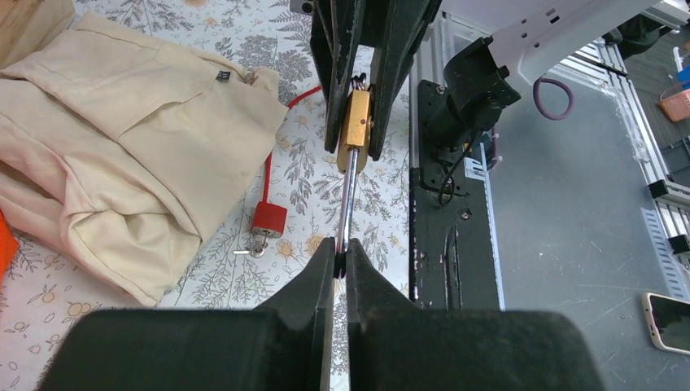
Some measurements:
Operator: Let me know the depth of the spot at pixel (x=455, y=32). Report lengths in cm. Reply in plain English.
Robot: 67.0 cm, roughly.
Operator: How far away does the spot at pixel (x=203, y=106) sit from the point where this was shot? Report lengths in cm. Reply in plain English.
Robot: About 37.3 cm.
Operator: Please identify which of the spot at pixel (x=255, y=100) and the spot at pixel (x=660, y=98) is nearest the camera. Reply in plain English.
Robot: Pretty sure it's the spot at pixel (x=255, y=100).
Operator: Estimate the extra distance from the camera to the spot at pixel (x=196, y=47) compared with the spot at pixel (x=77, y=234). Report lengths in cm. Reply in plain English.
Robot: The spot at pixel (x=196, y=47) sits 19.4 cm further back.
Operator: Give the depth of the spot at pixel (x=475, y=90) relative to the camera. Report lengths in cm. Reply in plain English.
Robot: Roughly 40.8 cm from the viewpoint.
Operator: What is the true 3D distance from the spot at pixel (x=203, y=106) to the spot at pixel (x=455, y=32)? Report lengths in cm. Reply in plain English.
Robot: About 51.9 cm.
